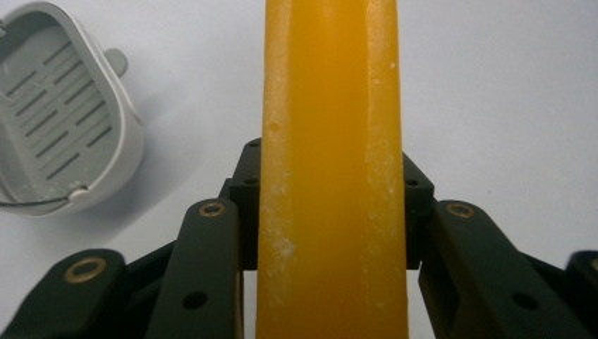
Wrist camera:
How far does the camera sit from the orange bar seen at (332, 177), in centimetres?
7.3 cm

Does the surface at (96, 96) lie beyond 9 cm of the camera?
yes

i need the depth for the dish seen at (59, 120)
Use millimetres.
182 mm

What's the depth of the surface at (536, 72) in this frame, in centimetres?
23.6 cm

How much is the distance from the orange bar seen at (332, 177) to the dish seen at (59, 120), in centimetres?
19.0 cm

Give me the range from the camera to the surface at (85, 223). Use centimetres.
19.8 cm

